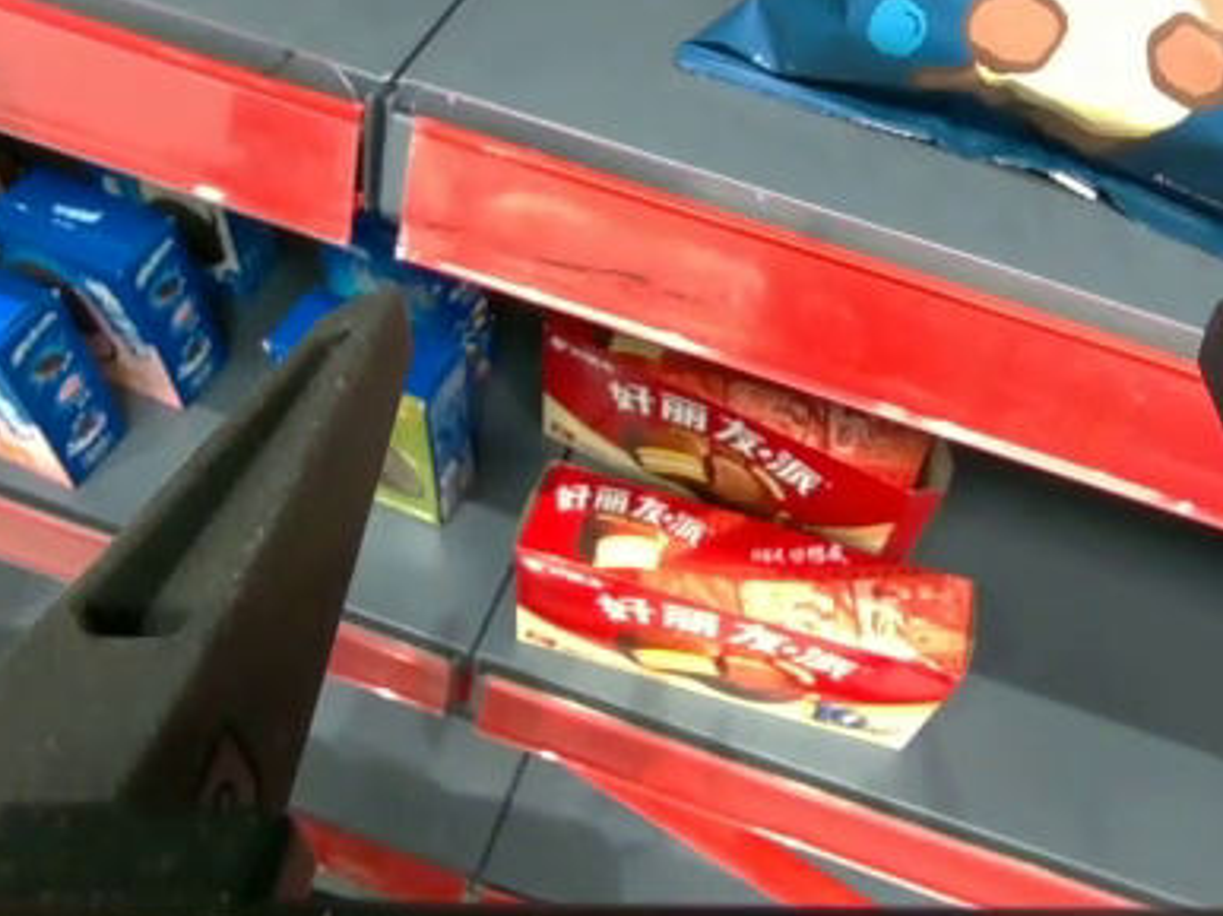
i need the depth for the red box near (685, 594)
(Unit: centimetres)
52.2 centimetres
